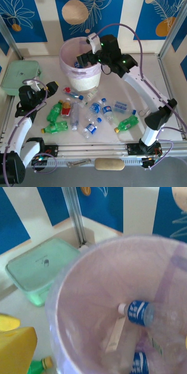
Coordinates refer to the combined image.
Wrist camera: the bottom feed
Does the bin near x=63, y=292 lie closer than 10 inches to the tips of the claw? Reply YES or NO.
YES
